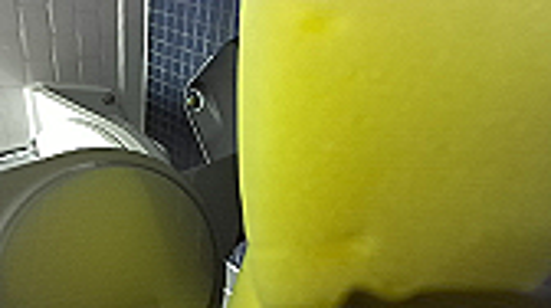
The surface at (24, 31) lies at roughly 82 centimetres from the camera.
The 3D distance between the surface at (172, 63) and the surface at (126, 99) comes to 25 centimetres.
The surface at (172, 63) is at a depth of 109 centimetres.
The distance from the camera to the surface at (129, 90) minus the distance to the surface at (24, 145) comes out to 21 centimetres.
